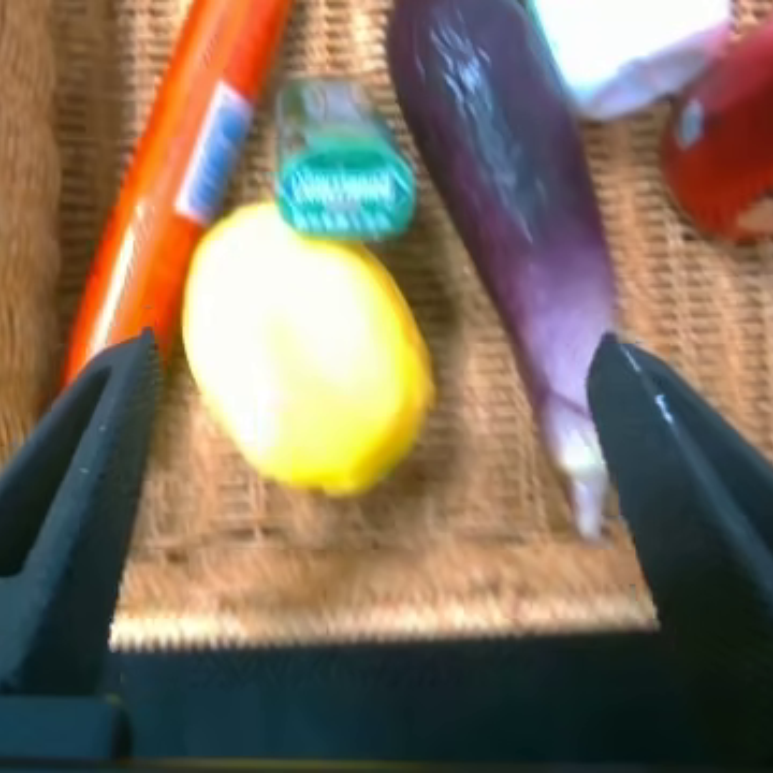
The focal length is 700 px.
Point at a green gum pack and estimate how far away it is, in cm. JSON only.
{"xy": [342, 174], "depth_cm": 16.9}
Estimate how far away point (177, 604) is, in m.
0.167
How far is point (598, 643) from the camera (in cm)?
22.6
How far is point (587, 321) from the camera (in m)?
0.191
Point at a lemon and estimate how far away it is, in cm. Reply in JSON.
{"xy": [305, 346], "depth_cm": 17.4}
